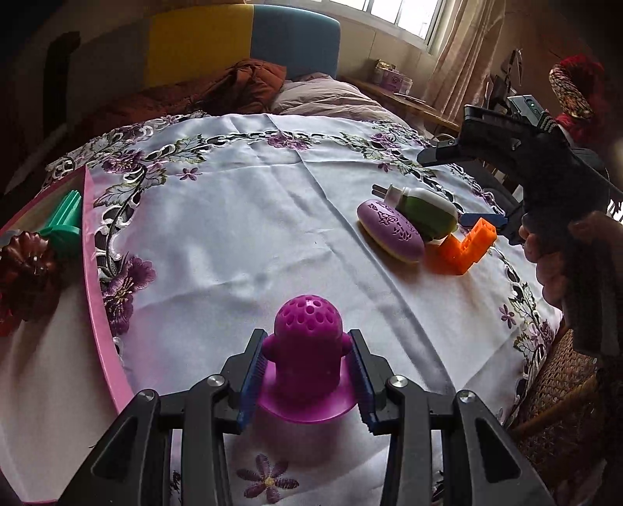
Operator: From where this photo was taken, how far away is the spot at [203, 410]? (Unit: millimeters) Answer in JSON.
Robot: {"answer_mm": 60}
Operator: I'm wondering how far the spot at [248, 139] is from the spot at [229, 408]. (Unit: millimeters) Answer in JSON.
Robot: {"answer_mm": 323}
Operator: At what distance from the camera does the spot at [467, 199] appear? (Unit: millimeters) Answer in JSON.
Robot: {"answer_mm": 331}
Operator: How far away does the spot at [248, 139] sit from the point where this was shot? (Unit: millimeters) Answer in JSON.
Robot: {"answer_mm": 288}
